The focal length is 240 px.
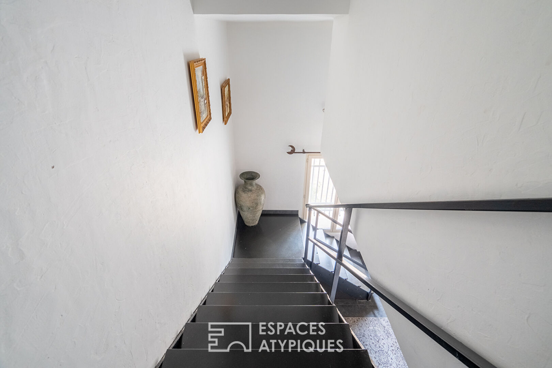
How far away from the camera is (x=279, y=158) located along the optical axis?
166 inches

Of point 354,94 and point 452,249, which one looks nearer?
point 452,249

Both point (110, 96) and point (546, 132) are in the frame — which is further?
point (110, 96)

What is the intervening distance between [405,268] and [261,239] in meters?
3.16

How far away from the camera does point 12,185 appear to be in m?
0.49

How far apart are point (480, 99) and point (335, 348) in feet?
4.04

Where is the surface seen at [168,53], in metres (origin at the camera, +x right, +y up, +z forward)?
(-0.55, 0.67, 1.23)

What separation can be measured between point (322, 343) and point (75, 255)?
48.1 inches

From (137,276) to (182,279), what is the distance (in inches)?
20.5

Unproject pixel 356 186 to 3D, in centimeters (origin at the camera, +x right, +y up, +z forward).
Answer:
(56, -2, 167)

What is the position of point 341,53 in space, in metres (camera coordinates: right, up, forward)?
(0.56, 1.11, 2.05)

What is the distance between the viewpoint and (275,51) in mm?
3434

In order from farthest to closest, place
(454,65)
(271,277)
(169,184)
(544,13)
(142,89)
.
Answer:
(271,277)
(169,184)
(142,89)
(454,65)
(544,13)

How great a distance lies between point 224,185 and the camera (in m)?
3.00

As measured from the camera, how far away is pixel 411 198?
39.6 inches

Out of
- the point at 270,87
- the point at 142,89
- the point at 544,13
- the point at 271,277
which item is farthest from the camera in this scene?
the point at 270,87

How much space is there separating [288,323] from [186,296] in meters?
0.65

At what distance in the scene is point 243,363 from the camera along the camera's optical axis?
115 centimetres

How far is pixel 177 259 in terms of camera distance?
135cm

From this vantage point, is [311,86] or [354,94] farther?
[311,86]

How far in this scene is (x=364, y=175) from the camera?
1.52m

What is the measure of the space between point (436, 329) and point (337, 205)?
113 cm

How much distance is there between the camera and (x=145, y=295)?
1013 mm
